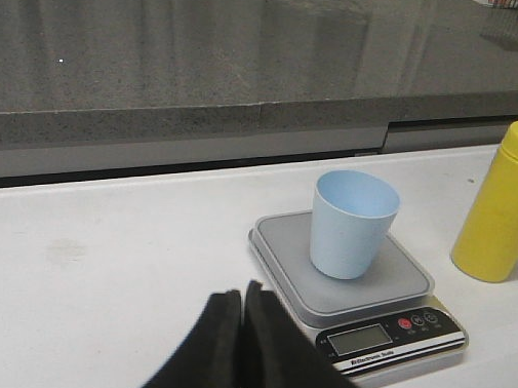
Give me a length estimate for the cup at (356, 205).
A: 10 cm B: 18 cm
A
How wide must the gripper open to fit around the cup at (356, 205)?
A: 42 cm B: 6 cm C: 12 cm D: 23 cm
B
